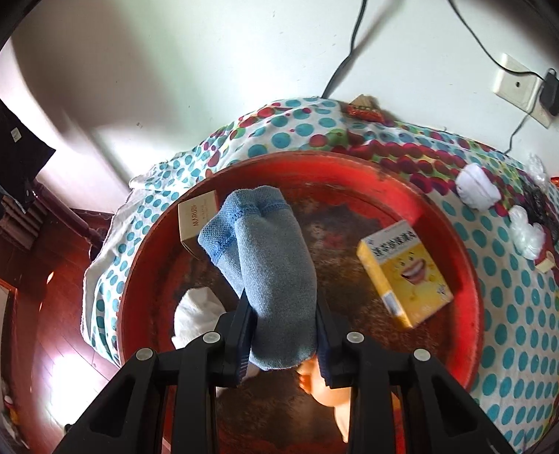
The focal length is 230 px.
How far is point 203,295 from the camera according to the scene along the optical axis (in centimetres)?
15.9

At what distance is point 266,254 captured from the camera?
0.108 metres

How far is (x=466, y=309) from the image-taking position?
13.9cm

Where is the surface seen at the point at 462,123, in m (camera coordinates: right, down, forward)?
(0.326, -0.192, 0.275)

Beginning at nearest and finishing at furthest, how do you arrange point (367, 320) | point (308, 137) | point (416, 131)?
point (367, 320) < point (308, 137) < point (416, 131)

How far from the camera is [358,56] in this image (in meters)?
0.256

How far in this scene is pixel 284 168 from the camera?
24.9 cm

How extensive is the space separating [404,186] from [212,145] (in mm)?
341

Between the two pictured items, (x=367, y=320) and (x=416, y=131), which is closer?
(x=367, y=320)

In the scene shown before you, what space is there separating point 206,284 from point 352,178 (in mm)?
190

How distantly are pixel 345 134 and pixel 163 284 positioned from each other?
0.951 ft

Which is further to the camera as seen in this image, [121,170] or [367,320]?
[121,170]

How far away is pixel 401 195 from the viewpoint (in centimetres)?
20.8

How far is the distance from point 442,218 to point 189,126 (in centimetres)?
49.8

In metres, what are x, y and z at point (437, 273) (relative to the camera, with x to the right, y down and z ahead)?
(0.135, 0.038, 0.156)

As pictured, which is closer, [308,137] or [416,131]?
[308,137]

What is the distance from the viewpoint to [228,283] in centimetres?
20.8

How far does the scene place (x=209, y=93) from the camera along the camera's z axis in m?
0.367

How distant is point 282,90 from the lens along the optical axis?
0.341 metres

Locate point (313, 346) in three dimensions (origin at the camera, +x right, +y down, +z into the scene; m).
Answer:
(0.015, 0.053, 0.090)

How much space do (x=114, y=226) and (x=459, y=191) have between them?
2.261 ft

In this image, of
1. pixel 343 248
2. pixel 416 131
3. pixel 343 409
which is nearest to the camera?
pixel 343 409

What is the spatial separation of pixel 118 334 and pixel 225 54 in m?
0.415
